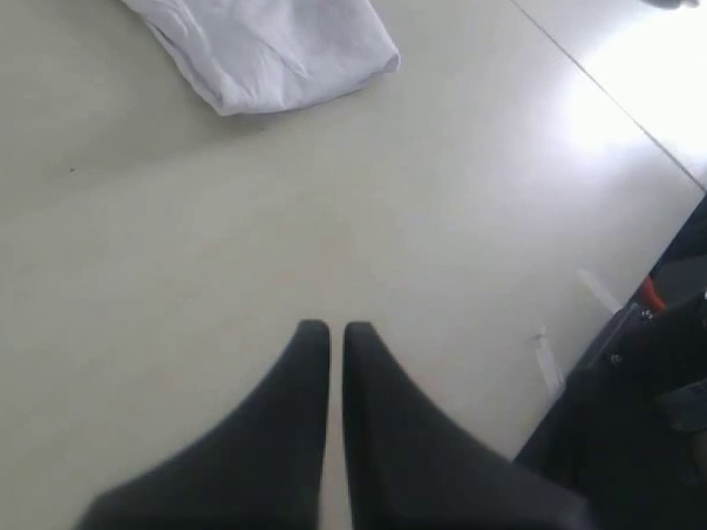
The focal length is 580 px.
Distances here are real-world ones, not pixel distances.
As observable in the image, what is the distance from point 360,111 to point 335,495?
0.365 m

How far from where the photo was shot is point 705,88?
0.924m

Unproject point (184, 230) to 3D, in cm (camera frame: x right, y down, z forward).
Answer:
(-13.0, -2.7, 44.3)

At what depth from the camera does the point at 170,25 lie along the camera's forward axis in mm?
511

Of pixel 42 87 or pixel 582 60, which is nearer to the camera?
pixel 42 87

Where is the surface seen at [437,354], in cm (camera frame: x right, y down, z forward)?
(7.1, 7.5, 48.9)

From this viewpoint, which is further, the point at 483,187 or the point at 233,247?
the point at 483,187

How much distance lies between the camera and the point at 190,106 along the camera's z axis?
0.506m

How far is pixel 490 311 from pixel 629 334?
0.427 feet

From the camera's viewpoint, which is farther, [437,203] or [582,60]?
[582,60]

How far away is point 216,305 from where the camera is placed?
0.419 metres

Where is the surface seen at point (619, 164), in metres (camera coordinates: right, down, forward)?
(0.332, -0.126, 0.723)

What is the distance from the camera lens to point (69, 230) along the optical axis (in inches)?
16.24

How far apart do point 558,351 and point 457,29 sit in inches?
16.94

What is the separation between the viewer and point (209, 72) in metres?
0.495

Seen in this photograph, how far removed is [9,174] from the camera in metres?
0.417

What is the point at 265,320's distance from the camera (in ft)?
1.395

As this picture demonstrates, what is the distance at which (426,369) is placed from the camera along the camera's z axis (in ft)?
1.571

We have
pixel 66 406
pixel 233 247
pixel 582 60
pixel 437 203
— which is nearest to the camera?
pixel 66 406

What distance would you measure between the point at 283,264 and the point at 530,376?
0.793 ft

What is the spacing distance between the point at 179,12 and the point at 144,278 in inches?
10.31

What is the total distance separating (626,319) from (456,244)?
0.181 metres

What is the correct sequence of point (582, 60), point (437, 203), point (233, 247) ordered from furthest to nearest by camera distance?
point (582, 60) > point (437, 203) > point (233, 247)
